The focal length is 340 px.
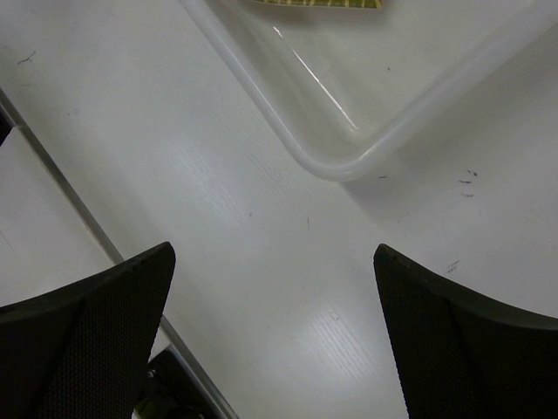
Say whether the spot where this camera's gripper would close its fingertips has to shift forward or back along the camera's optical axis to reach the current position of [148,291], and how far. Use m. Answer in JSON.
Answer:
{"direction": "back", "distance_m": 0.028}

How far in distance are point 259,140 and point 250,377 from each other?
299 millimetres

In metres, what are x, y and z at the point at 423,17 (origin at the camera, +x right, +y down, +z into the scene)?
(0.136, -0.189, 0.337)

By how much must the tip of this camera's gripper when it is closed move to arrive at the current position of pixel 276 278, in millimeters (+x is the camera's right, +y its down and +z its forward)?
(-6, 67, 265)

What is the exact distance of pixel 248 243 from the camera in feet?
1.39

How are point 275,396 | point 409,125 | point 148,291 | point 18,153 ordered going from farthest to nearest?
point 18,153 → point 275,396 → point 409,125 → point 148,291

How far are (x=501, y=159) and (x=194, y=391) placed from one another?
1.526ft

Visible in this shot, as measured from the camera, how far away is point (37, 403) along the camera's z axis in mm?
72

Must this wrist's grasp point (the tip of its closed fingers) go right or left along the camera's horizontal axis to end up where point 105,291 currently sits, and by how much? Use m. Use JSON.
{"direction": "left", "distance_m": 0.044}

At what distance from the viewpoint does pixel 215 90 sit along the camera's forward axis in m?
0.42

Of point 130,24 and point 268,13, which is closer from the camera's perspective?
point 268,13

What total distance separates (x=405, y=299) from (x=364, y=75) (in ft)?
1.01

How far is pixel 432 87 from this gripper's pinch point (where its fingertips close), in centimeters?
17.3

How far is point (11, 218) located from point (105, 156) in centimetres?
21.1

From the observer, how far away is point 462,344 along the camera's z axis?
2.89 inches

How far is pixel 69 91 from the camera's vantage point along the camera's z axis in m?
0.49

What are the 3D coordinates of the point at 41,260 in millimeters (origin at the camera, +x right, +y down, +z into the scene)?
(-380, 83, 524)

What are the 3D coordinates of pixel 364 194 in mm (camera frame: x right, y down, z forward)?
(84, -14, 375)

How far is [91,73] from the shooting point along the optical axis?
1.553 ft

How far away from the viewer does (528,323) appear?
0.07m

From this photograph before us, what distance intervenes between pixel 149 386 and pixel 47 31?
0.53 m

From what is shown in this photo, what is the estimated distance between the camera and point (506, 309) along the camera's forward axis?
0.08 meters

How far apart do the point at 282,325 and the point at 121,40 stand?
428mm

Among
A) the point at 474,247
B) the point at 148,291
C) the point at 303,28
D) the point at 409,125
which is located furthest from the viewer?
the point at 303,28

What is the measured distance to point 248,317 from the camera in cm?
43.1

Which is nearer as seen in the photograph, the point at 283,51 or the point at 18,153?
the point at 283,51

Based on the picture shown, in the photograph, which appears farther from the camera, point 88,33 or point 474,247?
point 88,33
